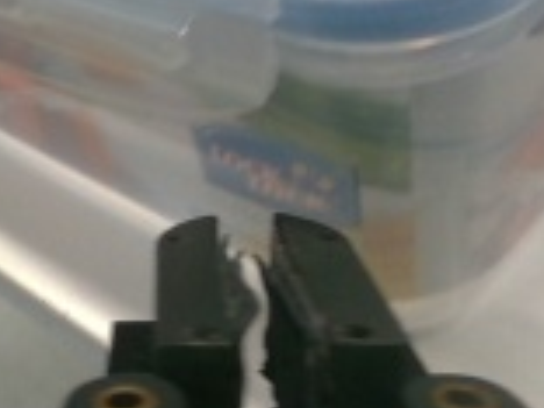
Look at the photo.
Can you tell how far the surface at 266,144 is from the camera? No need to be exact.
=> 94 mm
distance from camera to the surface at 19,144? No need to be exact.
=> 186 mm
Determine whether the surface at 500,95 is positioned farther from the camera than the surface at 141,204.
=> no
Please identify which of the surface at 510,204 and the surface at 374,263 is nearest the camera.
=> the surface at 374,263
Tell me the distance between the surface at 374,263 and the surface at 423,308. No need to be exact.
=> 16 mm
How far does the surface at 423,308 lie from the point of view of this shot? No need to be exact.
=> 118 mm
